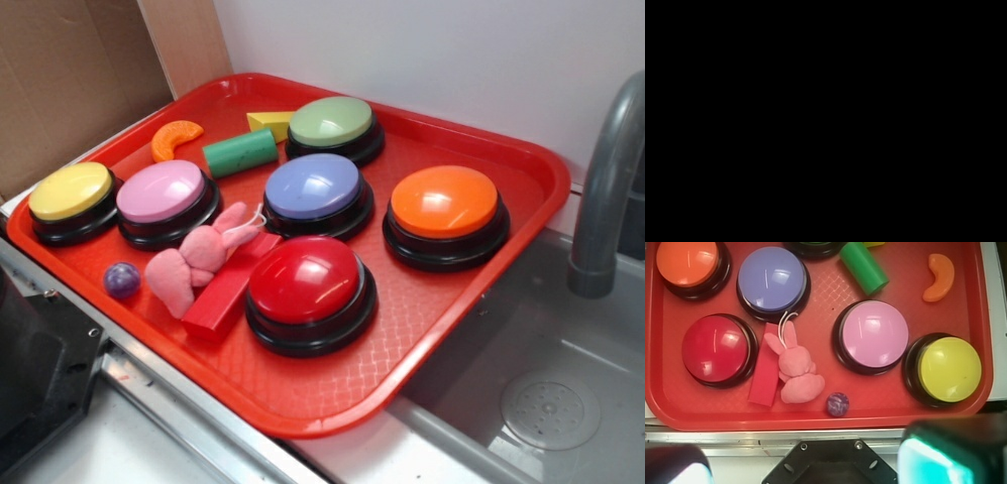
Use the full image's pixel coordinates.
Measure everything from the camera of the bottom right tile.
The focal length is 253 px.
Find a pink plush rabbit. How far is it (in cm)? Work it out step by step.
Pixel: (794, 367)
Endpoints: (772, 333), (809, 401)
Apparent size = √((809 − 772)² + (401 − 333)²) = 77 px
Actual size ≈ 8.4 cm
Distance from the camera = focal length × actual size / apparent size = 253 × 8.4 / 77 = 27.6 cm
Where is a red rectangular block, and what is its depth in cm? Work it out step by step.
Pixel: (764, 375)
Endpoints: (756, 362), (778, 367)
Apparent size = √((778 − 756)² + (367 − 362)²) = 23 px
Actual size ≈ 2.6 cm
Distance from the camera = focal length × actual size / apparent size = 253 × 2.6 / 23 = 28.6 cm
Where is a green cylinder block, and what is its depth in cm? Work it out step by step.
Pixel: (864, 265)
Endpoints: (846, 244), (879, 289)
Apparent size = √((879 − 846)² + (289 − 244)²) = 56 px
Actual size ≈ 6.3 cm
Distance from the camera = focal length × actual size / apparent size = 253 × 6.3 / 56 = 28.5 cm
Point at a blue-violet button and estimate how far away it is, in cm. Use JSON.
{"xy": [774, 281], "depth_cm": 27.4}
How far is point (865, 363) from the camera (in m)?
0.271
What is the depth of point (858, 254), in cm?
28.0
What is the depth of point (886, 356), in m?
0.272
